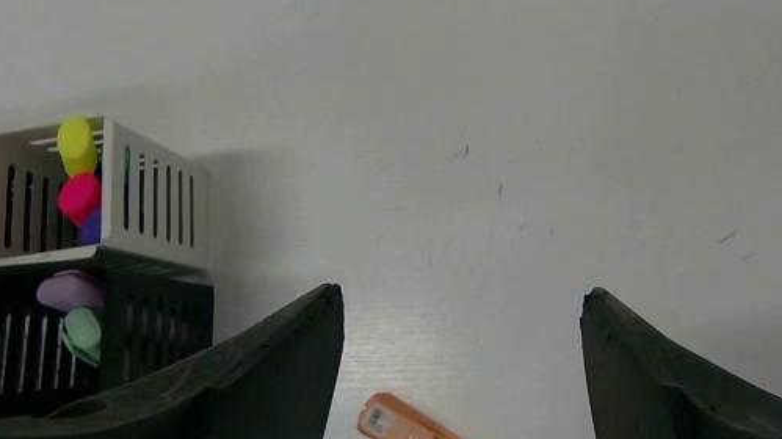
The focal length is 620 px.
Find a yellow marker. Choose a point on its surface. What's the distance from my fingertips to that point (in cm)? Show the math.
Where the fingertips would meet: pixel (459, 300), depth ≈ 14.9 cm
Yellow marker: pixel (74, 140), depth ≈ 33.2 cm
Forward = object depth - fingertip depth = 33.2 - 14.9 = 18.3 cm
Right of the fingertips ≈ -21.7 cm
Down from the fingertips ≈ -6.3 cm
Total distance = sqrt(forward^2 + right^2 + down^2) = sqrt(18.3^2 + (-21.7)^2 + (-6.3)^2) = 29.1 cm
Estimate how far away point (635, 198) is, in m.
0.403
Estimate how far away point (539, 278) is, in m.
0.400
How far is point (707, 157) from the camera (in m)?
0.404
